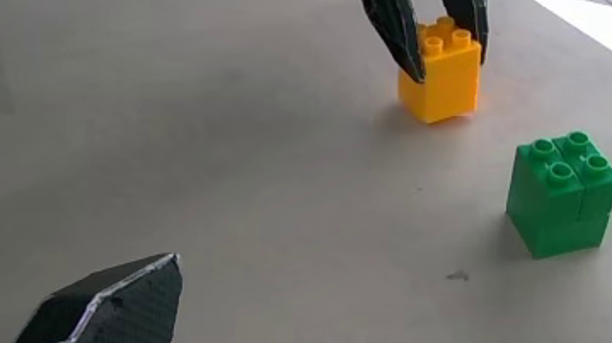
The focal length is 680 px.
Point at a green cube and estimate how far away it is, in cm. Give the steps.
Position in the image: (563, 190)
Opposite edges: (552, 142), (575, 250)
Apparent size = sqrt((575 - 552)^2 + (250 - 142)^2) = 110 px
True size ≈ 4.4 cm
Depth = focal length * true size / apparent size = 680 * 4.4 / 110 = 27.2 cm
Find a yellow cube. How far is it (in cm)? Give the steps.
Position in the image: (449, 52)
Opposite edges: (436, 121), (444, 17)
Apparent size = sqrt((444 - 436)^2 + (121 - 17)^2) = 104 px
True size ≈ 5.0 cm
Depth = focal length * true size / apparent size = 680 * 5.0 / 104 = 32.7 cm
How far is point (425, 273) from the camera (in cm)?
26.3
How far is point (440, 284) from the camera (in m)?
0.259
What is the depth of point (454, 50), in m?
0.315
